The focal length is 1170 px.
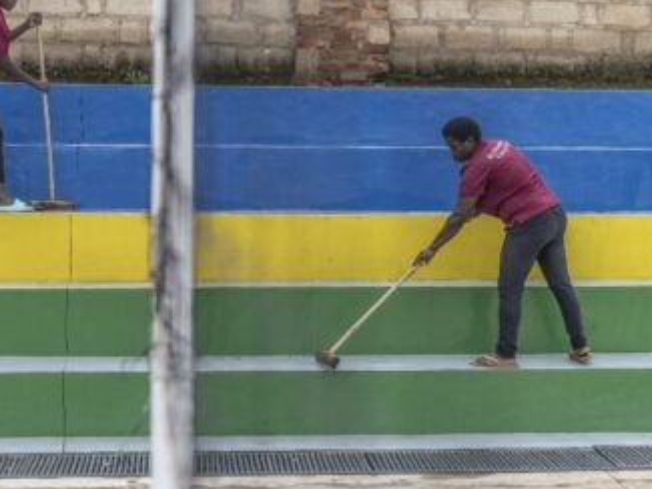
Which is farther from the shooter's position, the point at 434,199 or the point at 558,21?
the point at 558,21

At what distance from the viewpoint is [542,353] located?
6151mm

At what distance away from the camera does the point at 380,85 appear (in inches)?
386

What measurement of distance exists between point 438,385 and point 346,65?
4.43 meters

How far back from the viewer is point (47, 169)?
6.97 metres

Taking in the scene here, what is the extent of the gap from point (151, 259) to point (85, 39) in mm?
8507

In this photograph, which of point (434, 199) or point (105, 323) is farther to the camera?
point (434, 199)

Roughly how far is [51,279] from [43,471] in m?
1.12

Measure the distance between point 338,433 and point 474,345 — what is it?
2.84 ft

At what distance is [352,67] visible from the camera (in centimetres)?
965

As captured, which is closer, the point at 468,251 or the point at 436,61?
the point at 468,251

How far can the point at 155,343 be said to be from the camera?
1.22 metres

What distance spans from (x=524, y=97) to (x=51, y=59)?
378cm

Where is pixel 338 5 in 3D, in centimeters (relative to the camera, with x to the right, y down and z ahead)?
(10, -196, 954)

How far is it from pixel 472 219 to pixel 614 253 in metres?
0.93

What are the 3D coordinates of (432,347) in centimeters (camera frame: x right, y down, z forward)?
(54, 53, 604)

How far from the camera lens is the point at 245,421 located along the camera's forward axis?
5227mm

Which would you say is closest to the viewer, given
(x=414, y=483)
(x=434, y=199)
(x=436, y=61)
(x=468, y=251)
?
(x=414, y=483)

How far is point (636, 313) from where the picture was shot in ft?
20.4

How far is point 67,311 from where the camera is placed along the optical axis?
565cm

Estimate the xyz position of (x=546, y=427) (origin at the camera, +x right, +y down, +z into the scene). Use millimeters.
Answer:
(1083, 905, 5910)

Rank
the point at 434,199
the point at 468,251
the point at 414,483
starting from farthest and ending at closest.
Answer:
the point at 434,199 → the point at 468,251 → the point at 414,483

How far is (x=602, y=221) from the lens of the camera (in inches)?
251
